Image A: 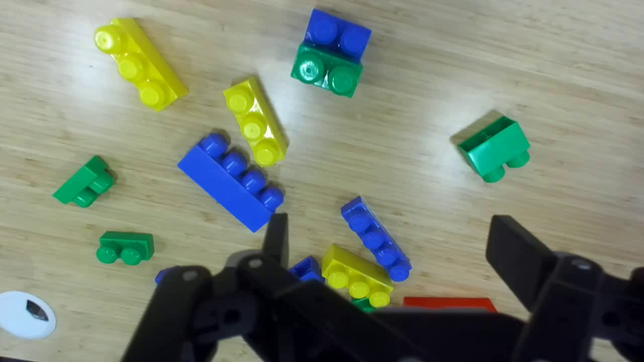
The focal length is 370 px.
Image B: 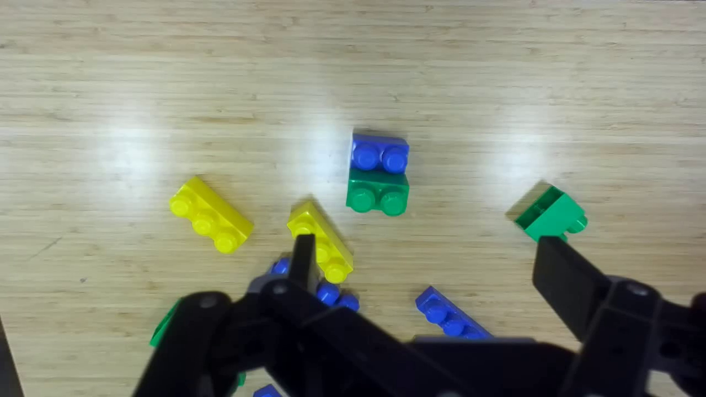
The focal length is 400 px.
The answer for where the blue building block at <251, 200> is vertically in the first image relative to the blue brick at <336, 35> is down.
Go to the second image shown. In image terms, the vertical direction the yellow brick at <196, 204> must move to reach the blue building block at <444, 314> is down.
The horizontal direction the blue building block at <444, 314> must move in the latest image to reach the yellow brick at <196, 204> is left.
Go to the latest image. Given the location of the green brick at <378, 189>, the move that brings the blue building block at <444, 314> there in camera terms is 9.2 centimeters left, 15.9 centimeters up and 11.0 centimeters back.
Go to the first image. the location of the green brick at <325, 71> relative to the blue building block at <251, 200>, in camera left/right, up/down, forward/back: 8.9 centimeters right, 12.4 centimeters up and 11.1 centimeters back
